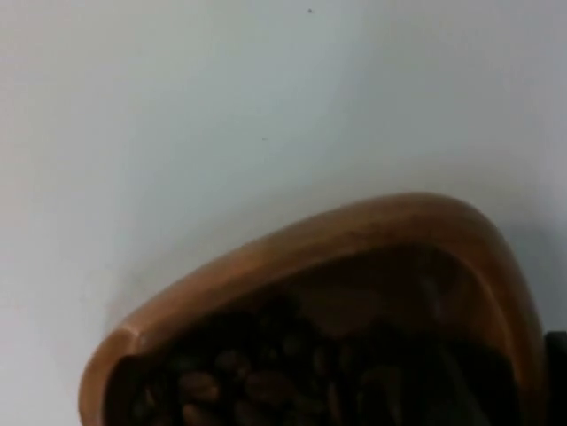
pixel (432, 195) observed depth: 5 inches
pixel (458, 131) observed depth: 5 inches
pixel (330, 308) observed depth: 5 inches
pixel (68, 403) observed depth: 5 inches
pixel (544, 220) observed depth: 5 inches
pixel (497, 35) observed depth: 5 inches
